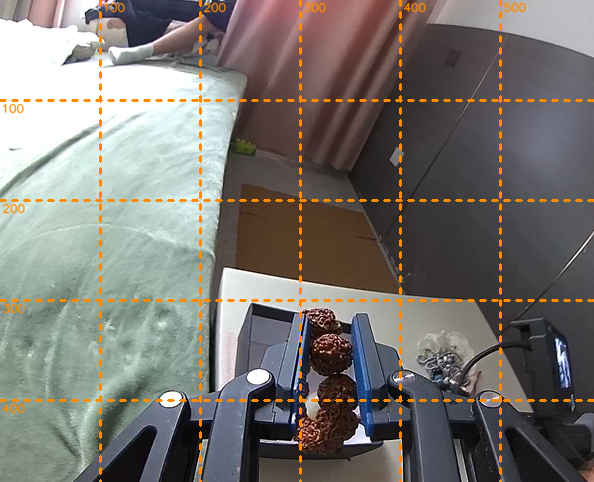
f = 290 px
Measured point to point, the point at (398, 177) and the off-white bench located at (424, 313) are 110 cm apart.
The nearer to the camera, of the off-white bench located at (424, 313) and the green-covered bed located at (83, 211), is the green-covered bed.
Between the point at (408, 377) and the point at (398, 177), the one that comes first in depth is the point at (408, 377).
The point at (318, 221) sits 134 cm from the camera.
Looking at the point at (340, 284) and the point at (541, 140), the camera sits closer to the point at (541, 140).
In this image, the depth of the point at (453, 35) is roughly 102 cm.
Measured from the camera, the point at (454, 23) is 104 cm away.
